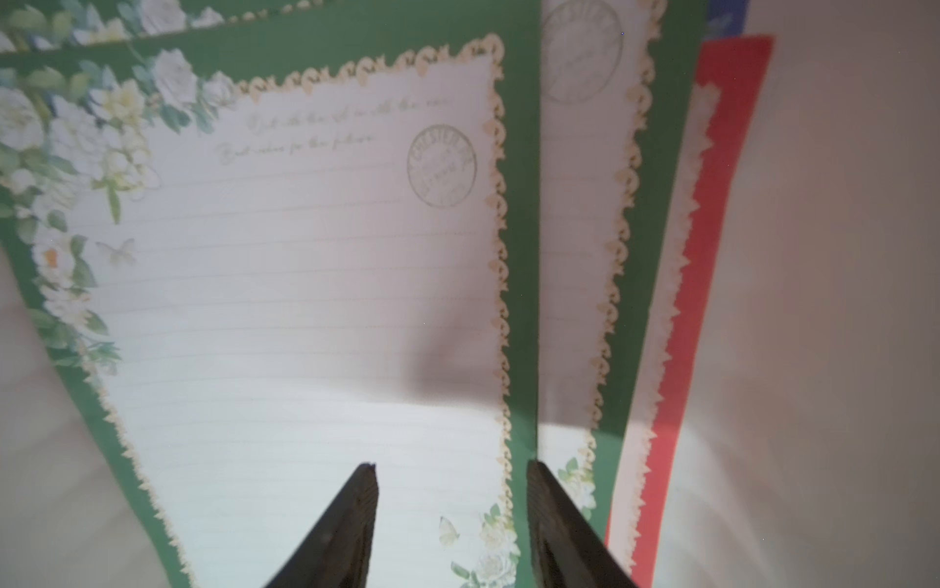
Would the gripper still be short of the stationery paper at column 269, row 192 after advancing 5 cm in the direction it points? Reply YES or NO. NO.
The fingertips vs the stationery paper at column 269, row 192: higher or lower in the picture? Lower.
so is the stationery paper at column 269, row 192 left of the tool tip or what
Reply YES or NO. YES.
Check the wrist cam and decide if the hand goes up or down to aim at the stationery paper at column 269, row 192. Up.
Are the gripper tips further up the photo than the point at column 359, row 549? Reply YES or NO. YES.
